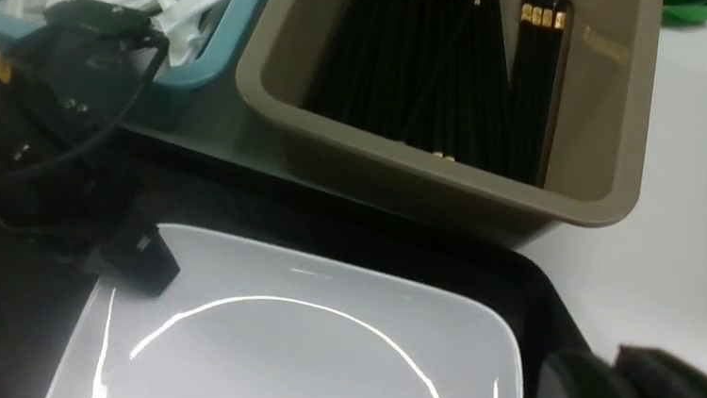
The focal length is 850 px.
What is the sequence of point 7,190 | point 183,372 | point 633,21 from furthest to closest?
point 633,21
point 183,372
point 7,190

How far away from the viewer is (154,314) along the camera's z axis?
1.547 ft

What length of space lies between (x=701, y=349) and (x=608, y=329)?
0.057 meters

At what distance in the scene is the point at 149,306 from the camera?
0.473 m

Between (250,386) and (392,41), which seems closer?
(250,386)

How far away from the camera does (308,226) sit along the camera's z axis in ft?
1.722

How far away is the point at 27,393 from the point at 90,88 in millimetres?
162

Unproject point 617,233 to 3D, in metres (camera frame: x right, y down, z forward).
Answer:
(0.172, 0.022, 0.574)

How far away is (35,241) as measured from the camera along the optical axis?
0.394 metres

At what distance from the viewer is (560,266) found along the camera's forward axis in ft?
1.805

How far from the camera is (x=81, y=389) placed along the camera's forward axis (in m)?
0.438

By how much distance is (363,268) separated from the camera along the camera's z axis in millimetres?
505

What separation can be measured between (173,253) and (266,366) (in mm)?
84

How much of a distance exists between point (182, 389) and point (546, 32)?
1.259ft

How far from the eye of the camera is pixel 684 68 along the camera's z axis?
678mm

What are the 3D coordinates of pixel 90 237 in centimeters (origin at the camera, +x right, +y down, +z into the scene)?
(-12.4, 1.8, 39.6)

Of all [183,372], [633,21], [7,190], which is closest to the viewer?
[7,190]

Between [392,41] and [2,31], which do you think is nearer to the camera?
[2,31]

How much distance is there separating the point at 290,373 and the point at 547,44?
32.7 cm

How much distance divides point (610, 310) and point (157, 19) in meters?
0.340

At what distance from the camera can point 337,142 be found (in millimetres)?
457

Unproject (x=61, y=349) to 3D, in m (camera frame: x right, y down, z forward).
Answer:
(-0.157, 0.081, 0.452)

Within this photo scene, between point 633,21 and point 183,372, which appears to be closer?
point 183,372
